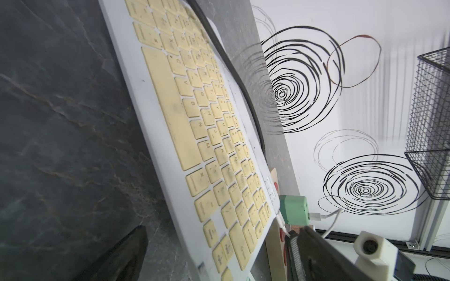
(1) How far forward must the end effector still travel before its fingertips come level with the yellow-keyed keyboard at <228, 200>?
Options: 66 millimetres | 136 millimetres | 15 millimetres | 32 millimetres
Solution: 32 millimetres
